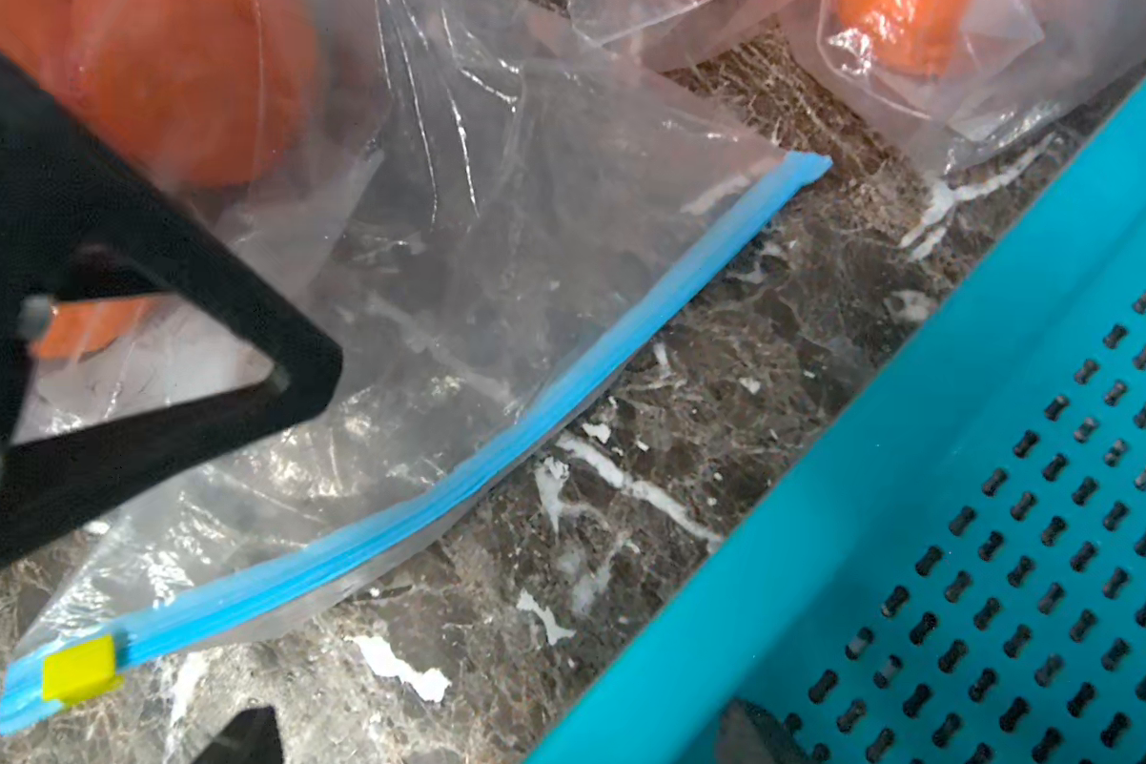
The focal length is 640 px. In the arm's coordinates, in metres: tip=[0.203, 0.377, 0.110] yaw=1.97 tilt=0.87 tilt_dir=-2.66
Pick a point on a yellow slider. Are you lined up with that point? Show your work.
Yellow slider: pixel (81, 668)
Spot straight below the gripper: (521, 701)
Gap right in the picture ≈ -0.091 m
Gap up in the picture ≈ 0.008 m
Picture right, in the arm's axes = (cos(yaw), sin(yaw)) = (cos(1.97), sin(1.97)) = (-0.389, 0.921)
Picture up, in the arm's axes = (-sin(yaw), cos(yaw)) = (-0.921, -0.389)
Move = gap right × picture right + gap up × picture up = -0.091 × (-0.389, 0.921) + 0.008 × (-0.921, -0.389) = (0.028, -0.087) m
Target = tip + move = (0.203, 0.377) + (0.028, -0.087) = (0.231, 0.290) m
Distance to move = √(0.028² + (-0.087)²) = 0.091 m
Lined up (within 0.02 m)? 0.091 ≥ 0.02, so no
